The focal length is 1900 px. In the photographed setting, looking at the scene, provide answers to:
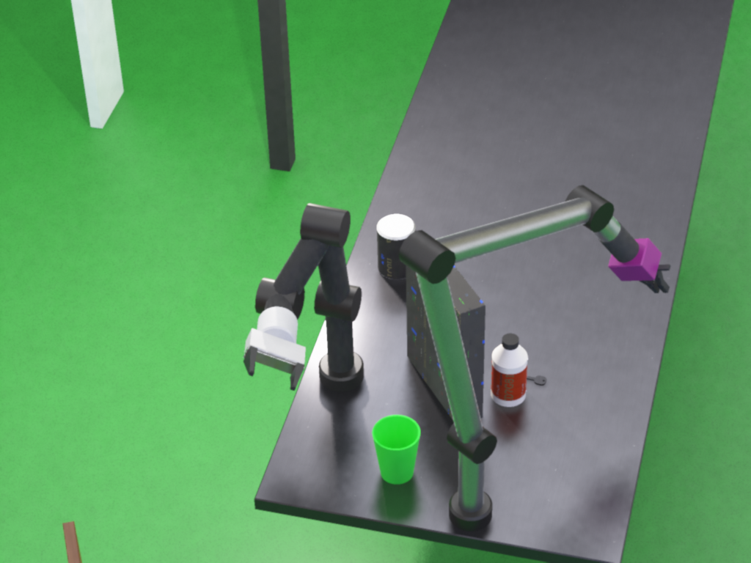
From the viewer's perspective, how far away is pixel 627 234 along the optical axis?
3152 millimetres

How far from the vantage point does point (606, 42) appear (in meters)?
4.232

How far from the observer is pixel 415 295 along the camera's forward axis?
3.363 m

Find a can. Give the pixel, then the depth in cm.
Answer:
(392, 243), 360.0 cm

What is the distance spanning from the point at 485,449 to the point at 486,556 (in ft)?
3.093

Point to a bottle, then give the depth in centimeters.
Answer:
[509,372], 335.1 centimeters

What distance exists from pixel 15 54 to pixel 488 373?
2.369 m

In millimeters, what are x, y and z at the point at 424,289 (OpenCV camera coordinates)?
(71, 12, 2770)

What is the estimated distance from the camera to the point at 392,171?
391.1cm

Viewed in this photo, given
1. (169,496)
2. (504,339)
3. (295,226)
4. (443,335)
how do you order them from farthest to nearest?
(295,226), (169,496), (504,339), (443,335)

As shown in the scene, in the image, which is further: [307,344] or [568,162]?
[307,344]

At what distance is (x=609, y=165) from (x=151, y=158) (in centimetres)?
151.4

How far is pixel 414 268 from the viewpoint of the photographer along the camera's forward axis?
2.729m

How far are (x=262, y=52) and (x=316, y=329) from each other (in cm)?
72.0

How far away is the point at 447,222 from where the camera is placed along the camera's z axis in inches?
149.20

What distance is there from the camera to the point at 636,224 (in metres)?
3.773

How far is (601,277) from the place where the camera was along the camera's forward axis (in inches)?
144.10

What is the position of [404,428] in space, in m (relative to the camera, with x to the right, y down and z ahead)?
(0.050, 0.254, 3.273)

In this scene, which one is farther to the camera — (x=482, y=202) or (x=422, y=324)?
(x=482, y=202)
